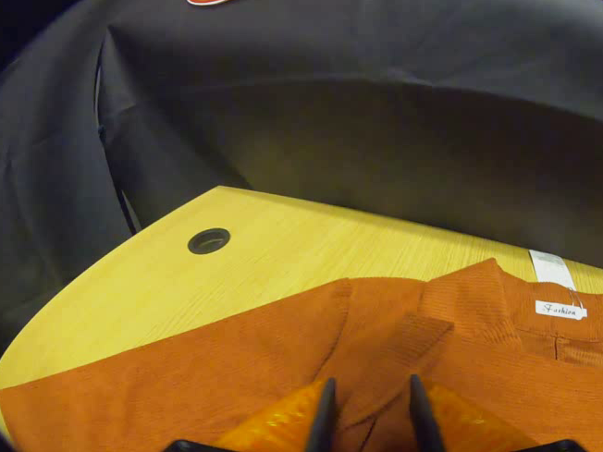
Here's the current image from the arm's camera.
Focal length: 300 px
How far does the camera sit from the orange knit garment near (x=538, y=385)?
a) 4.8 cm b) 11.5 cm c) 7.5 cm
b) 11.5 cm
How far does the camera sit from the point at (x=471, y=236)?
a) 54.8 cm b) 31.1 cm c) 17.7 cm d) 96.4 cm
b) 31.1 cm
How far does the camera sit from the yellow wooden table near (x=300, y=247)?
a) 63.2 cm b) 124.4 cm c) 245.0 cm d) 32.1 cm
d) 32.1 cm
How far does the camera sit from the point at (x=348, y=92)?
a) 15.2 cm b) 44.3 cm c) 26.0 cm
c) 26.0 cm
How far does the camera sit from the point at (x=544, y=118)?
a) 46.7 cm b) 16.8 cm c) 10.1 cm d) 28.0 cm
b) 16.8 cm
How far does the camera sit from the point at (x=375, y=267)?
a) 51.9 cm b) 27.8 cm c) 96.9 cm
b) 27.8 cm
